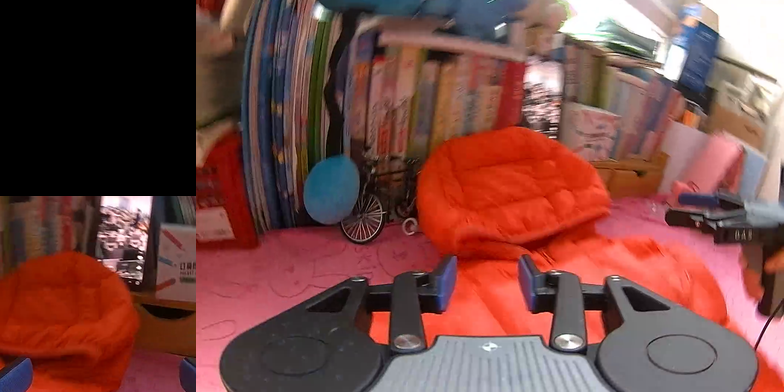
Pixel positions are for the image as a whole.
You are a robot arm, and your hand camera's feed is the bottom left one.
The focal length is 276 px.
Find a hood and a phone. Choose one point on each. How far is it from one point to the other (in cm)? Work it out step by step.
Hood: pixel (50, 311), depth ≈ 34.7 cm
Phone: pixel (124, 232), depth ≈ 37.1 cm
Offset across the image ≈ 14.5 cm
Depth offset = 37.1 - 34.7 = 2.4 cm
Distance = √(offset across the image² + depth offset²) = √(14.5² + 2.4²) = 14.7 cm
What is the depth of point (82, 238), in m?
0.38
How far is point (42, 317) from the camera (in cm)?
35.0
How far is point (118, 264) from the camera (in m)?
0.38
